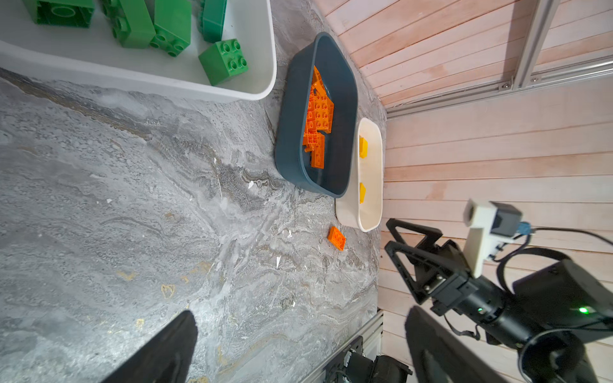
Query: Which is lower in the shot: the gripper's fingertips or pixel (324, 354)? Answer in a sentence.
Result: In the shot, pixel (324, 354) appears lower than the gripper's fingertips.
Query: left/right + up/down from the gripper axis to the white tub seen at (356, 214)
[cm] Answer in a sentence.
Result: It's 12.9 centimetres to the right and 15.4 centimetres down in the gripper's frame.
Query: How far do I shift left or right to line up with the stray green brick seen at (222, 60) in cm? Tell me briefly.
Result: That's 8.1 centimetres to the left.
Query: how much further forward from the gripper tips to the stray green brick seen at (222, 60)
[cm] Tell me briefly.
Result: 21.2 centimetres in the pointing direction.
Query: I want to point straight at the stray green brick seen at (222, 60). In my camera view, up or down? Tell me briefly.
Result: Up, in the camera frame.
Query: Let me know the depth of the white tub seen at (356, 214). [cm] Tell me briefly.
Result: It's 47.1 centimetres away.
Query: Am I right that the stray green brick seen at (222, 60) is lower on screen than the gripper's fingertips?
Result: No.
